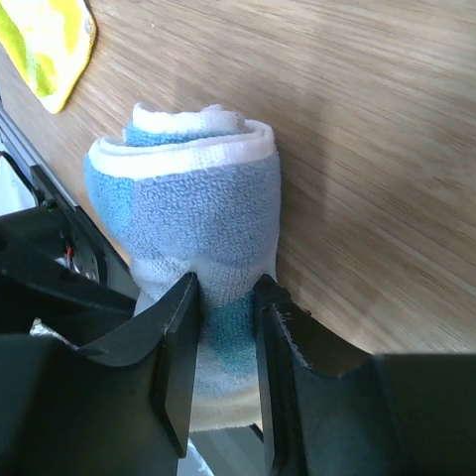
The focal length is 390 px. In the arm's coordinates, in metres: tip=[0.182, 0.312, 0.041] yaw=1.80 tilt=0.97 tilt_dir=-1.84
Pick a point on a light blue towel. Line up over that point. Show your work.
Light blue towel: pixel (184, 192)
Where the gripper would land: (281, 261)
Error right in the image ≈ 0.005 m (as if seen from straight overhead; perspective puts the point's pixel left of the landing spot)
Error up in the image ≈ 0.043 m
Image right, in the arm's axes = (cos(yaw), sin(yaw)) = (cos(1.80), sin(1.80)) = (-0.227, 0.974)
Image up, in the arm's axes = (-sin(yaw), cos(yaw)) = (-0.974, -0.227)
Move = error right × image right + error up × image up = 0.005 × (-0.227, 0.974) + 0.043 × (-0.974, -0.227) = (-0.043, -0.005) m
Target = tip + move = (0.182, 0.312) + (-0.043, -0.005) = (0.139, 0.307) m
Length of the move = √((-0.043)² + (-0.005)²) = 0.043 m
Lined up before the move (within 0.02 m)? 0.043 ≥ 0.02, so no
